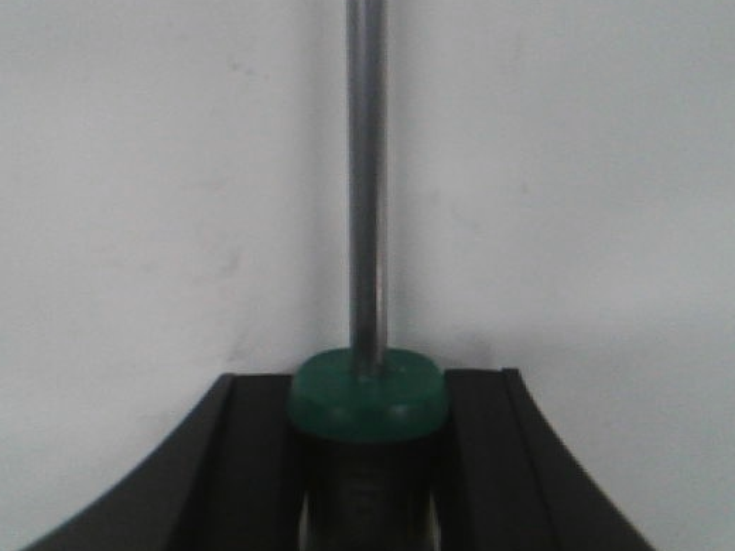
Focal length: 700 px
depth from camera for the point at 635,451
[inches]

It's about 5.3 inches away.

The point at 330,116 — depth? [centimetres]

The camera is 11.6 centimetres from the point at 330,116.

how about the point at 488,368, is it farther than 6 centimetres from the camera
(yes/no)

yes

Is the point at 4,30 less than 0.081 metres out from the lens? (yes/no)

no

